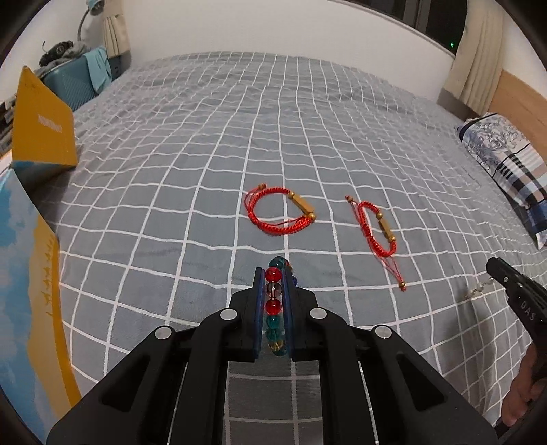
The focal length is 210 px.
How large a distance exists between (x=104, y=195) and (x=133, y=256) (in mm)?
122

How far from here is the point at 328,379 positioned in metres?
0.049

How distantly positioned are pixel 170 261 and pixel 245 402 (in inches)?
5.15

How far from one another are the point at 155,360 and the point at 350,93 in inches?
32.12

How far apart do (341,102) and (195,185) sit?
0.565 m

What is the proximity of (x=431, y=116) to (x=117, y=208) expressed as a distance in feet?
3.602

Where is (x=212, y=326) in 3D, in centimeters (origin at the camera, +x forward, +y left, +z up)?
(7.1, 2.3, -3.8)

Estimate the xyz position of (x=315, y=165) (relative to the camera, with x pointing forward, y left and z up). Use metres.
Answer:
(0.291, -0.062, 0.086)

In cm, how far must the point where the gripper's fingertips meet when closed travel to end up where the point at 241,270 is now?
4.9

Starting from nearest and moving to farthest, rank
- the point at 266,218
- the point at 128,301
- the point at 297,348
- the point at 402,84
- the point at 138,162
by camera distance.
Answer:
the point at 297,348 → the point at 128,301 → the point at 266,218 → the point at 138,162 → the point at 402,84

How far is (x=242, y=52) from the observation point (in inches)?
28.02

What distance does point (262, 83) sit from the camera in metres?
0.573

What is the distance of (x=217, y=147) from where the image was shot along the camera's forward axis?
29.5 cm

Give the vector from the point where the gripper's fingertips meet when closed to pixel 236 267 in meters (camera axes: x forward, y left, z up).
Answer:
(0.043, 0.030, -0.001)

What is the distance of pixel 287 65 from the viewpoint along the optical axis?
0.668 meters

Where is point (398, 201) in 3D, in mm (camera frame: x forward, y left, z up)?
(259, -180, 34)

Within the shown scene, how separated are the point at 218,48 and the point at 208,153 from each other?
85.0 cm

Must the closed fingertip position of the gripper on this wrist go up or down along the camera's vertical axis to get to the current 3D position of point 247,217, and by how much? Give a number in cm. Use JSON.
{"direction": "up", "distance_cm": 4.2}

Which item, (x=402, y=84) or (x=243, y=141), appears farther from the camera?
(x=402, y=84)

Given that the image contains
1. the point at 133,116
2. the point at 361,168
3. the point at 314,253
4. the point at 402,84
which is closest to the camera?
the point at 314,253

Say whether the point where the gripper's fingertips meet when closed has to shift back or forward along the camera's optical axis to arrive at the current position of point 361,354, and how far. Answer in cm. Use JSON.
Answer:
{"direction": "back", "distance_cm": 6.8}

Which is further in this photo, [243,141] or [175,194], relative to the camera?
[243,141]

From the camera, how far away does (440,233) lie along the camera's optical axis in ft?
0.747

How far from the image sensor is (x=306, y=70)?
2.140 feet

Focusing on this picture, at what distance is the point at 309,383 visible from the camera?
119 millimetres

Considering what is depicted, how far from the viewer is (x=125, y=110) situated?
421mm
